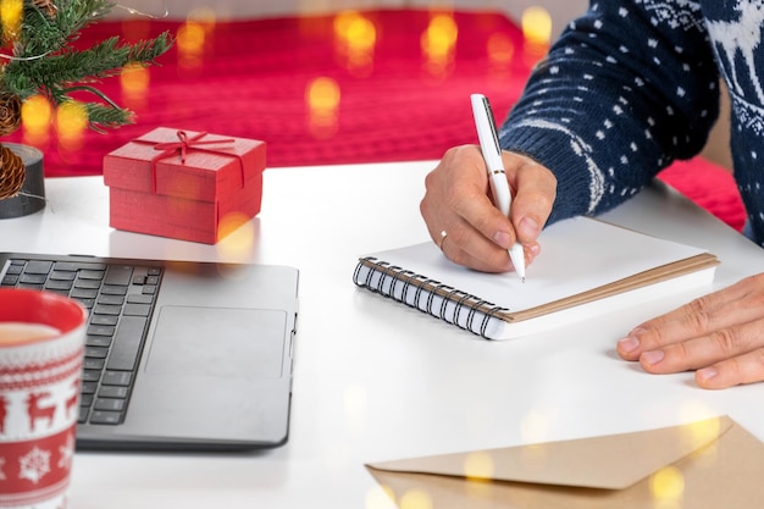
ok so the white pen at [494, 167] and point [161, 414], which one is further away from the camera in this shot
The white pen at [494, 167].

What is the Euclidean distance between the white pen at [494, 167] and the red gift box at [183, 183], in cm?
About 21.8 centimeters.

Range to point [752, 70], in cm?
About 122.1 centimeters.

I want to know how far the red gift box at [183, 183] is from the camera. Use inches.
About 45.0 inches.

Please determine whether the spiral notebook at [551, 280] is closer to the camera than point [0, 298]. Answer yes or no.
No.

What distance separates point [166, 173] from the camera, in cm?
About 114.8 centimeters.

